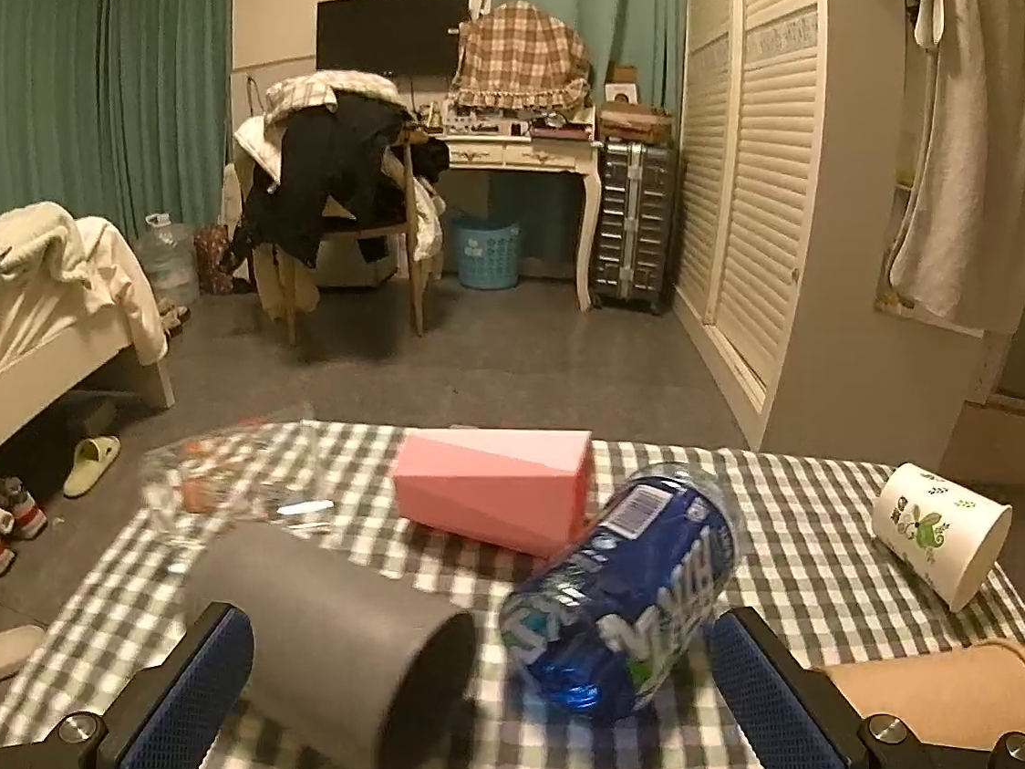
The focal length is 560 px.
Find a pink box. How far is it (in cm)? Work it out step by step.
Pixel: (512, 490)
Opposite edges: (489, 542), (492, 429)
Size in pixels = √((492 - 489)² + (542 - 429)²) = 113 px
Real size ≈ 5.6 cm
Distance = focal length × real size / size in pixels = 560 × 5.6 / 113 = 27.8 cm
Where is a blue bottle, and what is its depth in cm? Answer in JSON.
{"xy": [599, 626], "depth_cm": 17.5}
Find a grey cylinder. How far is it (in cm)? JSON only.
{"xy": [361, 663], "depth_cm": 15.6}
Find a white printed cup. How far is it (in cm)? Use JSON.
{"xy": [948, 532], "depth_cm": 23.1}
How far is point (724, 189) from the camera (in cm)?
160.8
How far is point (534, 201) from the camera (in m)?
2.361
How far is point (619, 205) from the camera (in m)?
2.023
